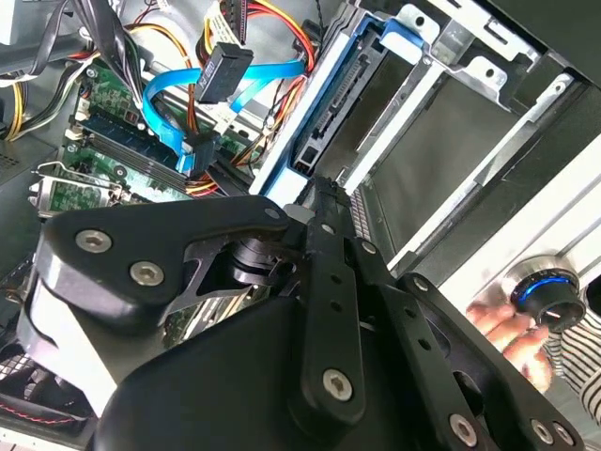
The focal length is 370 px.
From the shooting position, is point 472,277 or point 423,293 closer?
point 423,293

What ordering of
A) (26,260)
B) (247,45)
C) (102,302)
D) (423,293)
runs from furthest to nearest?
(26,260)
(247,45)
(423,293)
(102,302)

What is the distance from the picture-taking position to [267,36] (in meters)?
0.287

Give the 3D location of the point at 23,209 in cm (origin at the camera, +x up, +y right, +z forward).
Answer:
(1.3, -24.2, 32.5)

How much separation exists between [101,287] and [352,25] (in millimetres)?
143

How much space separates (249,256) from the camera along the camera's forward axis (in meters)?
0.108

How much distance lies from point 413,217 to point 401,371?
17.4cm

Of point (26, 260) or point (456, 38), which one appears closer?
point (456, 38)

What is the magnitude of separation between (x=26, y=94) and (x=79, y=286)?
29.9cm

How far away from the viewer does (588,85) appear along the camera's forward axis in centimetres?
13.7

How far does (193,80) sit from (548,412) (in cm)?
19.8

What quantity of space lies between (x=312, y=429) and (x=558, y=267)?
0.416m

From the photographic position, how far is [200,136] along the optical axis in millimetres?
142

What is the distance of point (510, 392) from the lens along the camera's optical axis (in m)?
0.086

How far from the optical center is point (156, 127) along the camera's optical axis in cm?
15.2

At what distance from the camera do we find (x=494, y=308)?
0.393 metres

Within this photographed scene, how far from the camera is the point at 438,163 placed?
0.779ft

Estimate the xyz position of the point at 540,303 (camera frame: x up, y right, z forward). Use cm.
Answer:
(-7.8, 23.7, 36.2)

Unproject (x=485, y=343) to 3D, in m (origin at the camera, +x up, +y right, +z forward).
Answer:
(-0.033, 0.051, 0.101)

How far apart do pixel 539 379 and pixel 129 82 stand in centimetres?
47.7

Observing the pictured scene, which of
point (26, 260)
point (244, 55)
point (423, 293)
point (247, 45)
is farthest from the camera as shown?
point (26, 260)

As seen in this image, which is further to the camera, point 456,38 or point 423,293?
point 456,38

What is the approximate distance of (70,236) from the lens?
6.9 cm
